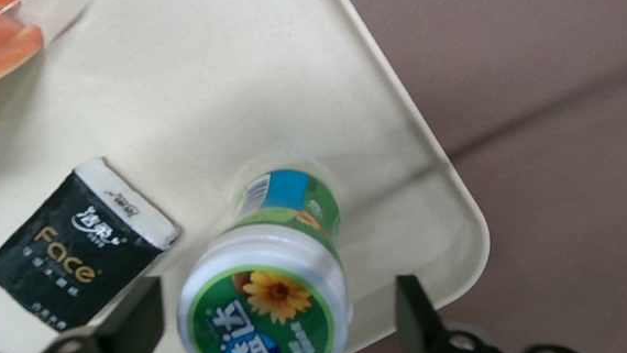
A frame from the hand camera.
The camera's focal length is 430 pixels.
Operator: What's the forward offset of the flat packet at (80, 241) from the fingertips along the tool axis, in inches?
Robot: 1.4 inches
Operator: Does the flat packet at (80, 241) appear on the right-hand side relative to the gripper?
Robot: no
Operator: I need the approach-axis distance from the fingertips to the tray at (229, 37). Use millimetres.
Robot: 46 millimetres
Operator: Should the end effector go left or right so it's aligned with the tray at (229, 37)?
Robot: left
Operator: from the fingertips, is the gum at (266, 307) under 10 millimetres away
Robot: no
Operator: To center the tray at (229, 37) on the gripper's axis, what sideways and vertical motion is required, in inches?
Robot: left by 1.0 inches / up by 3.6 inches
